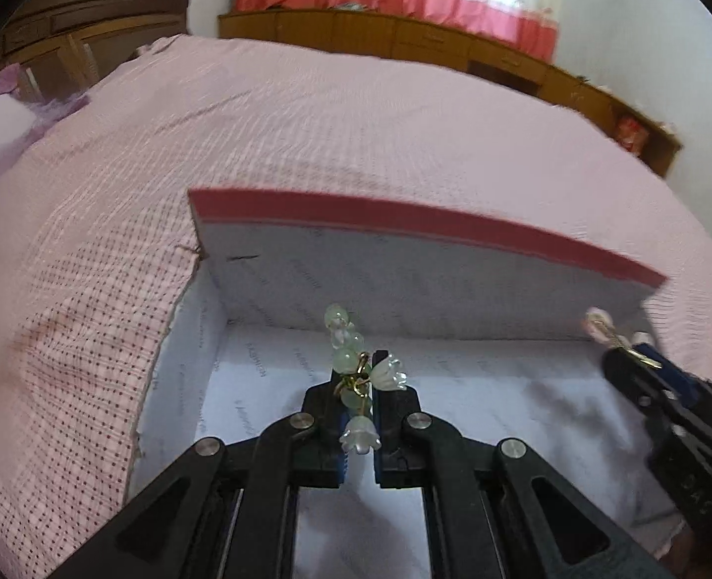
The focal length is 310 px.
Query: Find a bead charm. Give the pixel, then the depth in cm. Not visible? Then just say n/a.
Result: (360,382), 10 cm
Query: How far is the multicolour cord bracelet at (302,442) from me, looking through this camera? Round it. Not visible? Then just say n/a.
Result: n/a
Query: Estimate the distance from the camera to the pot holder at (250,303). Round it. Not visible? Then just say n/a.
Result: n/a
